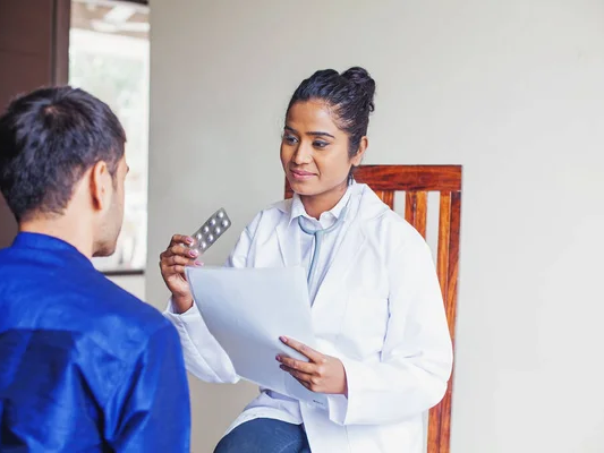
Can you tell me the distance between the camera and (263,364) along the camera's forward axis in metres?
1.41

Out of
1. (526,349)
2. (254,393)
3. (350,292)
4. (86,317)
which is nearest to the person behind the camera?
(86,317)

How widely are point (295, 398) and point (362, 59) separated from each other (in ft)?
3.21

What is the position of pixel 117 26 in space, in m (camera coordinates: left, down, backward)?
(1.28, -1.38, -5.34)

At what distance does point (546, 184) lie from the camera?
1743 millimetres

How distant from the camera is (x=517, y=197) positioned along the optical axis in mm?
1790

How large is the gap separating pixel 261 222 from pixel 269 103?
0.70 metres

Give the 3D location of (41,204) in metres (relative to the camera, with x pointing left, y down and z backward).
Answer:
(0.32, -0.03, -0.94)

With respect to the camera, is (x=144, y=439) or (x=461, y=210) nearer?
(x=144, y=439)

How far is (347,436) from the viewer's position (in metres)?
1.44

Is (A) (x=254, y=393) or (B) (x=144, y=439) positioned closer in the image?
(B) (x=144, y=439)

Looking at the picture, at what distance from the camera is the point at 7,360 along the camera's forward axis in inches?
34.1

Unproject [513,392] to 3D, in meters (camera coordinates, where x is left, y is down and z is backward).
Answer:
(-0.49, 0.39, -1.81)

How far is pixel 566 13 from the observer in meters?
1.71

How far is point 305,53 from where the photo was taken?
7.24 feet

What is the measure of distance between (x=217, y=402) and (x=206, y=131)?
34.3 inches

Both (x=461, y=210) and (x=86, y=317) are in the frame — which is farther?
(x=461, y=210)

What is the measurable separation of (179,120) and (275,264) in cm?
105

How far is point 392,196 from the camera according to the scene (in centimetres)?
177

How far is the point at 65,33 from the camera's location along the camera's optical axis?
406 centimetres

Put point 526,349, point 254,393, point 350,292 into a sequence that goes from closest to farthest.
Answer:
1. point 350,292
2. point 526,349
3. point 254,393

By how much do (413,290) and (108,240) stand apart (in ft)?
2.15

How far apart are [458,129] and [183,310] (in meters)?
0.80
